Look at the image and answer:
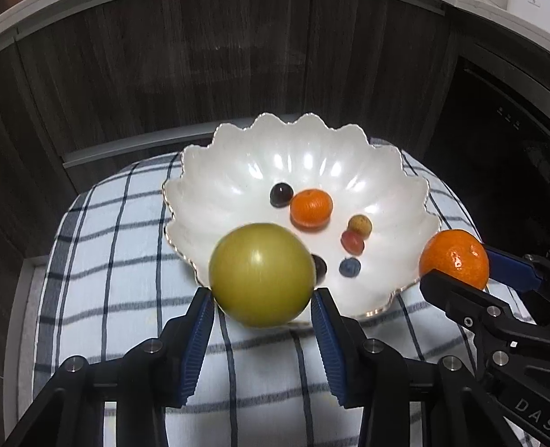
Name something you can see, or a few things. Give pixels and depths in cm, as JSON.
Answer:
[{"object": "green fruit", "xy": [260, 273], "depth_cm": 9.7}, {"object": "scalloped white bowl", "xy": [220, 188], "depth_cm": 32.5}, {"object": "checked cloth", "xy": [109, 243], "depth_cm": 28.4}]

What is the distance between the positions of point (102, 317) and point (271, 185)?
25.7cm

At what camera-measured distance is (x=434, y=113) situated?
633mm

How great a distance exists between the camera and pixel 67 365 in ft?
0.194

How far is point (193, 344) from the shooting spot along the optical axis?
8.4 centimetres

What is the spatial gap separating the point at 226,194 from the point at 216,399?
228 millimetres

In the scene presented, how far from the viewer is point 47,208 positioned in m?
0.572

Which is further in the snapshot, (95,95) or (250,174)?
(95,95)

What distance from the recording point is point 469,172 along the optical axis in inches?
22.39

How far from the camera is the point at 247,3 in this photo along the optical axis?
37.8 cm

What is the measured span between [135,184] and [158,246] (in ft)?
0.407

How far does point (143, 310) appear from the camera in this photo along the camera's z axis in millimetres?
238

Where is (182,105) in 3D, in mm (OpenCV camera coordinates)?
(-189, -247, 508)

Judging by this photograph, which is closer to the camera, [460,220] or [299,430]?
[299,430]

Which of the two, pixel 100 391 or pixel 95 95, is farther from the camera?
pixel 95 95

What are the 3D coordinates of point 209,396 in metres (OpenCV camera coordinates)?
(-0.054, 0.146, 0.193)

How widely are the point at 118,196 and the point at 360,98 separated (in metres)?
0.563

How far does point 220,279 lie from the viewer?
0.334 feet
